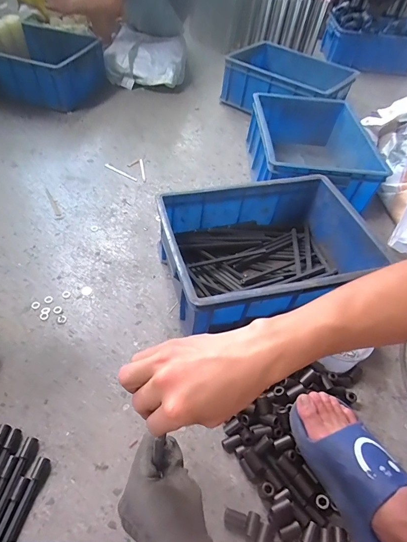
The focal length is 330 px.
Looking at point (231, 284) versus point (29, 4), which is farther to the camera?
point (29, 4)

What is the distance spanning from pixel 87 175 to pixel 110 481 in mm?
798

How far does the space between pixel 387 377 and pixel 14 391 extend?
0.68 meters

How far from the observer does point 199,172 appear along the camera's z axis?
1022mm

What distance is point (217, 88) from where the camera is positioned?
1.38 metres

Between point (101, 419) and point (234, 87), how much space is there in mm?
1228

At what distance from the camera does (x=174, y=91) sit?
1376mm

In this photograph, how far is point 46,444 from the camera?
491 millimetres

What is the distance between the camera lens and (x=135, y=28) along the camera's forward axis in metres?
1.43

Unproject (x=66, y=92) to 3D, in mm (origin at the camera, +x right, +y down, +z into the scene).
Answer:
(-470, -607, 1148)

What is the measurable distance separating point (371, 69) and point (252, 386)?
207.0cm

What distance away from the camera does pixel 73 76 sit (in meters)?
1.14

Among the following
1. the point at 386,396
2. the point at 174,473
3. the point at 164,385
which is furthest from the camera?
the point at 386,396

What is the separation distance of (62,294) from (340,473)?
1.914ft

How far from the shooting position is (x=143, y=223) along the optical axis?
85.6 cm

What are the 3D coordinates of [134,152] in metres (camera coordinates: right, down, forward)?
(-0.224, -0.377, 1.074)

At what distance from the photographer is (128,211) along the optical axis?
2.874 feet

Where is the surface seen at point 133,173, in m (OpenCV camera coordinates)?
(-0.209, -0.286, 0.992)

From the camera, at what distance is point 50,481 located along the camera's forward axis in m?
0.46

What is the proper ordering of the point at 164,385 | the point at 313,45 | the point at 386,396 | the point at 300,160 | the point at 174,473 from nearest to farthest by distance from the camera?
the point at 164,385 < the point at 174,473 < the point at 386,396 < the point at 300,160 < the point at 313,45

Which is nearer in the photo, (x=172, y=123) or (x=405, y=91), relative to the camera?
(x=172, y=123)

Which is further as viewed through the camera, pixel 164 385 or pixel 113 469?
pixel 113 469

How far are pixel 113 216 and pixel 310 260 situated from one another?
500mm
